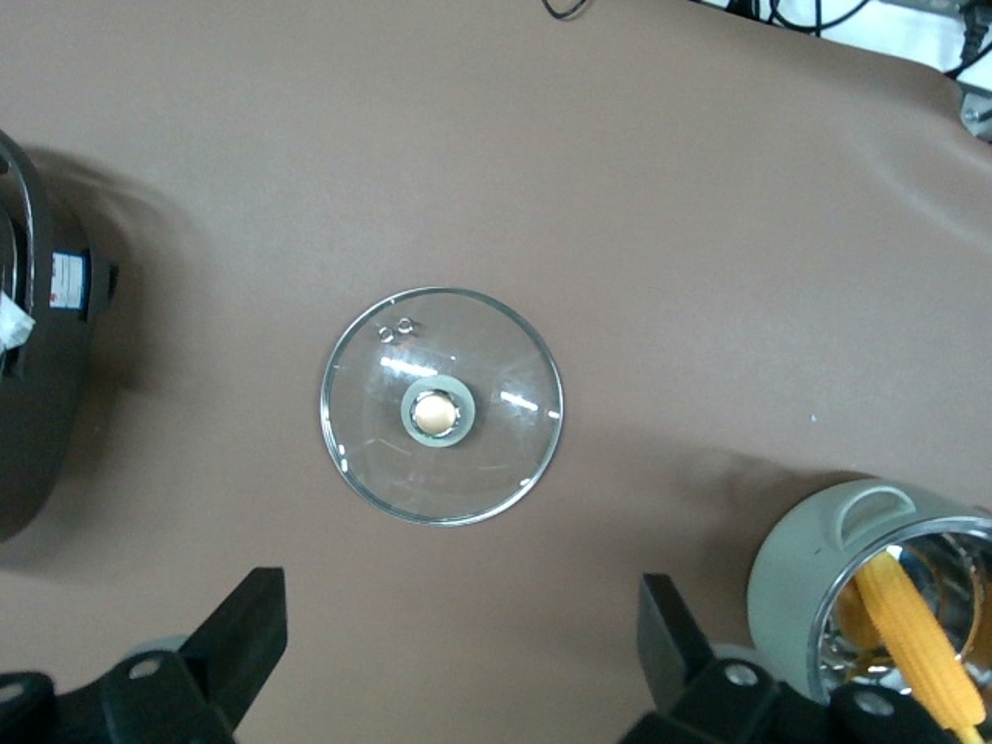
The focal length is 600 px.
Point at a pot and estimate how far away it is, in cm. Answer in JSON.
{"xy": [806, 575], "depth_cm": 52.2}
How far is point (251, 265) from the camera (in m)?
0.593
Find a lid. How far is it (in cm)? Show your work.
Position in the image: (442, 408)
Edges: (321, 406), (561, 406)
Size in the image = 561 - 321 = 240 px
Actual size ~ 24.2 cm
Depth = focal length * actual size / size in the image = 600 * 24.2 / 240 = 60.5 cm
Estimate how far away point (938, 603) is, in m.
0.587
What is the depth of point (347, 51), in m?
0.581
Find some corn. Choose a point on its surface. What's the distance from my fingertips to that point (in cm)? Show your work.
Where the fingertips would meet: at (463, 605), depth ~ 16.4 cm
Corn: at (918, 636), depth ~ 52.7 cm
Ahead = object depth - fingertip depth = 52.7 - 16.4 = 36.3 cm
Right of the fingertips ~ 38.0 cm
Down from the fingertips ~ 16.6 cm
Distance = sqrt(ahead**2 + right**2 + down**2) = sqrt(36.3**2 + 38.0**2 + 16.6**2) = 55.1 cm
